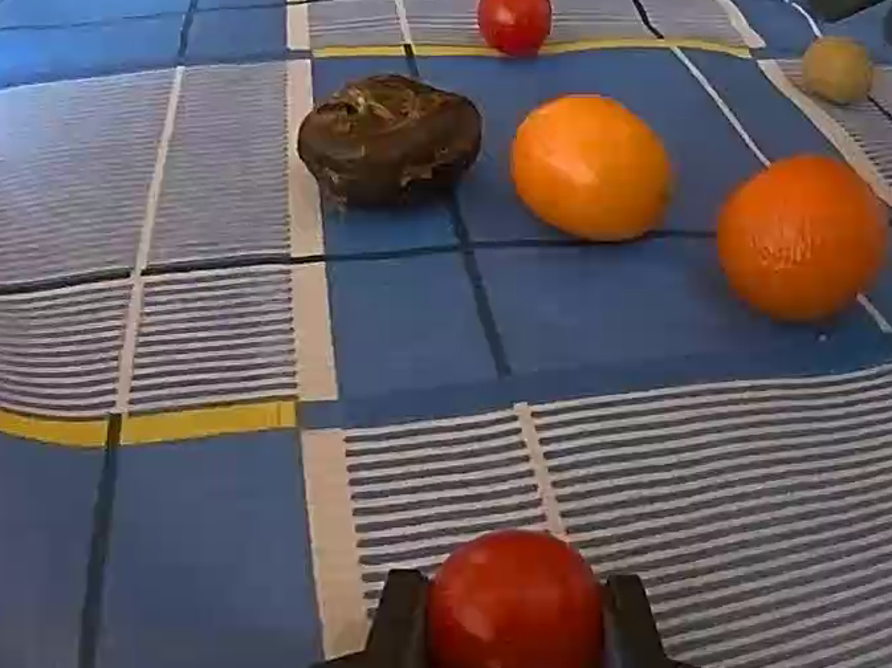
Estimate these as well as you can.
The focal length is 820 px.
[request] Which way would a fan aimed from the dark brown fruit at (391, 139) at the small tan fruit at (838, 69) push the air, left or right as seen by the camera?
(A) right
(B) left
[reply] A
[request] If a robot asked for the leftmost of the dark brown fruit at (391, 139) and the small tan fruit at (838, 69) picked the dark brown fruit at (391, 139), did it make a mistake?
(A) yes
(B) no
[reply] B
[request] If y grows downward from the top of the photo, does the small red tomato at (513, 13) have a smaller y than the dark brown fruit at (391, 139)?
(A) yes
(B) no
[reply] A
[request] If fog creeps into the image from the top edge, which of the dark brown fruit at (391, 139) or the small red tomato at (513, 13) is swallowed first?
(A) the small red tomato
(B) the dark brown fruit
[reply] A
